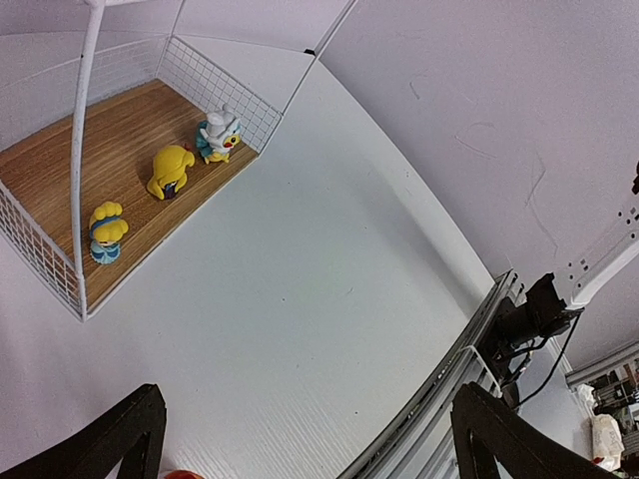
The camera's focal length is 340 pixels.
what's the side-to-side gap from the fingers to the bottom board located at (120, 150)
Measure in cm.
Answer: 20.4 cm left
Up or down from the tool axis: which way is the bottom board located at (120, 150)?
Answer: Up
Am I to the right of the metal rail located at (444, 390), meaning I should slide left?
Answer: Nope
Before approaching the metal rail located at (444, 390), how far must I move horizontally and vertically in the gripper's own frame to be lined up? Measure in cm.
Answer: 16.9 cm right, 25.0 cm down
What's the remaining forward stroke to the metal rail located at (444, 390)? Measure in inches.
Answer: 7.6 in
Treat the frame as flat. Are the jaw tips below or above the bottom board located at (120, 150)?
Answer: Below
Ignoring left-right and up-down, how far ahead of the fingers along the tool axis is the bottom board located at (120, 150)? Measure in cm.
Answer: 26.4 cm
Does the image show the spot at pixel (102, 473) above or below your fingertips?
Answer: Below
